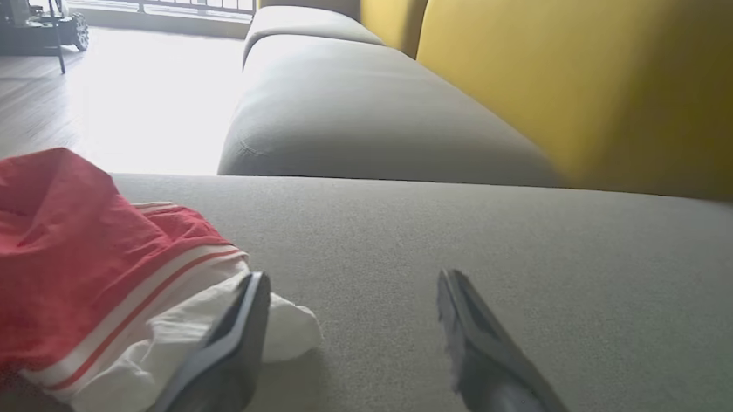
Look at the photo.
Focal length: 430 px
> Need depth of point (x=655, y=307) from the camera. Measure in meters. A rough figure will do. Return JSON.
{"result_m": 0.32}
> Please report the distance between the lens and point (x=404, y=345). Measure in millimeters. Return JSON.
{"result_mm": 255}
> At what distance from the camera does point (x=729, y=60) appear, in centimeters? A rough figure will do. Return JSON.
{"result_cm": 62}
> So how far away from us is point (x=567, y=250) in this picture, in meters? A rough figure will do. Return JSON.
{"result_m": 0.37}
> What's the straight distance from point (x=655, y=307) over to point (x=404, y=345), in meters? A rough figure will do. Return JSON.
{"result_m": 0.20}
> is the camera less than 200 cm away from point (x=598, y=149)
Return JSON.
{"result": true}
